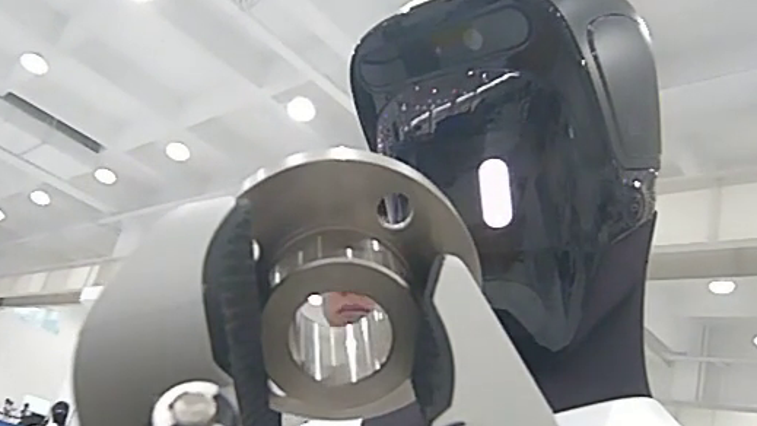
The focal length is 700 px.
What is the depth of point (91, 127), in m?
7.034
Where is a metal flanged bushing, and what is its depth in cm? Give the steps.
Location: (343, 222)
Endpoints: (347, 149), (385, 410)
Size in pixels = sqrt((385 - 347)^2 + (410 - 149)^2) = 264 px
Real size: about 5.2 cm
Distance from the camera = focal length * real size / size in pixels = 700 * 5.2 / 264 = 13.8 cm
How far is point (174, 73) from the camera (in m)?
6.212
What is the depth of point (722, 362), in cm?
703.2
